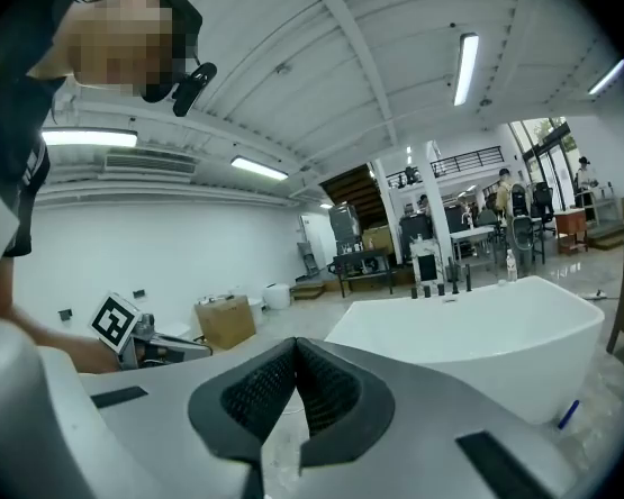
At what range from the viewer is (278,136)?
2301 millimetres

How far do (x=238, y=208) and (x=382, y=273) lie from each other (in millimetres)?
3335

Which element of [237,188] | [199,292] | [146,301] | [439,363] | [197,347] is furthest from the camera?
[237,188]

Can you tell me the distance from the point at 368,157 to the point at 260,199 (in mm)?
2496

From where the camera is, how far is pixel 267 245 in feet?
13.552

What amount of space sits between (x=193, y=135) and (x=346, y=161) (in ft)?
9.961

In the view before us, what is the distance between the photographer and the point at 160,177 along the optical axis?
1.811m

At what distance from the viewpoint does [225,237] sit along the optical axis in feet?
10.494

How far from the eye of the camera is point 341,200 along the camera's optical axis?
472.4cm

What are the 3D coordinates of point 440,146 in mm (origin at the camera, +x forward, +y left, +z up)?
(6060, -5785, 4636)

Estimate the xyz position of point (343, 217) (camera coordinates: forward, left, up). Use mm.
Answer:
(3911, -735, 749)

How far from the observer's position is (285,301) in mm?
3518

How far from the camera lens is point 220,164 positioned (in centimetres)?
236.6

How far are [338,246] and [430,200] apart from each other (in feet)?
7.015

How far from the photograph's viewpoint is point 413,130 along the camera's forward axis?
2.668 m

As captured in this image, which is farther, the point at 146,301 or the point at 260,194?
the point at 260,194

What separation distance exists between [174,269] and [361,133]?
3.656 meters

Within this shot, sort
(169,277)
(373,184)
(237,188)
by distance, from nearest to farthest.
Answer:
1. (169,277)
2. (237,188)
3. (373,184)

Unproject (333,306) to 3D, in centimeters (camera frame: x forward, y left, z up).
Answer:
(300.6, -40.0, -104.0)

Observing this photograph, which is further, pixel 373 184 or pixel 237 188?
pixel 373 184

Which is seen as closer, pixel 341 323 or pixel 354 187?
pixel 341 323

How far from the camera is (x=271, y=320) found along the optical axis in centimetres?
287.7

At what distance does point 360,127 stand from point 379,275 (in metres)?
2.627
